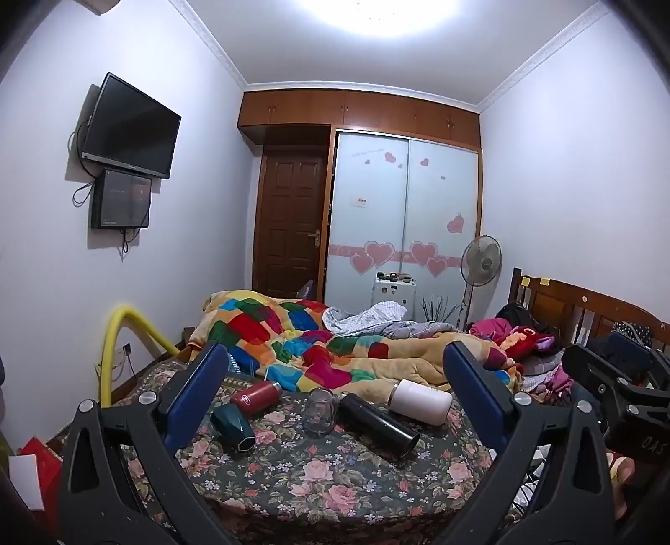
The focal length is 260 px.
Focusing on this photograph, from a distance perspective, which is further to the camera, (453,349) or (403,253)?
(403,253)

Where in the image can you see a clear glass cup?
(320,413)

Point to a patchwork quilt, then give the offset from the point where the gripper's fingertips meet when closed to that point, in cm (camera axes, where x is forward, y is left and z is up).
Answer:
[293, 340], offset (100.1, 19.0, -28.1)

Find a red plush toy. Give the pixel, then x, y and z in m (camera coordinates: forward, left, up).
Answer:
[524,340], at (0.987, -0.929, -0.343)

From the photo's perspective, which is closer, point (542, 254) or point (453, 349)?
point (453, 349)

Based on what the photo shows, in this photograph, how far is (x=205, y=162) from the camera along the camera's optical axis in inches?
73.69

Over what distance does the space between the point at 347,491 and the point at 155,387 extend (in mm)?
596

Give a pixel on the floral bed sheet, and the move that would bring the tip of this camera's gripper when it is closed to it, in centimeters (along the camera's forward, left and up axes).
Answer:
[318,474], offset (23.2, 3.0, -33.8)

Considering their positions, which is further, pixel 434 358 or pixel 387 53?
pixel 387 53

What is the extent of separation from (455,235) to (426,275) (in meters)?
0.499

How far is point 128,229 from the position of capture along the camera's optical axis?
1091mm

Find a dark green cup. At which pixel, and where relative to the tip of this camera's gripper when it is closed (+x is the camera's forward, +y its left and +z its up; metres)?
[233, 428], offset (0.264, 0.195, -0.265)

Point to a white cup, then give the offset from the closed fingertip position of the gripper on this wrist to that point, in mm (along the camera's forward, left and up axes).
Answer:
(421, 401), offset (367, -191, -257)

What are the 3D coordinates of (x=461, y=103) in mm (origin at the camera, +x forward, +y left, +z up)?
(2111, -1363, 1801)

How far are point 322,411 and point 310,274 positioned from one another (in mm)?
2630

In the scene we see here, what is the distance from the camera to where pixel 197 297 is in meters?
2.006

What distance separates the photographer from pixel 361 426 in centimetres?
46.7

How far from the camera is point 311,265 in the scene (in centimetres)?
306.6

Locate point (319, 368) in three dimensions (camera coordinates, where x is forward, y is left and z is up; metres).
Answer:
(0.853, 0.057, -0.342)

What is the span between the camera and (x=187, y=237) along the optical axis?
1.773 metres

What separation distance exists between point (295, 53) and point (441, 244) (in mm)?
2274

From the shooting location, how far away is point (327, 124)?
2271 millimetres

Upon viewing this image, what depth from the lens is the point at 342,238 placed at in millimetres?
2442
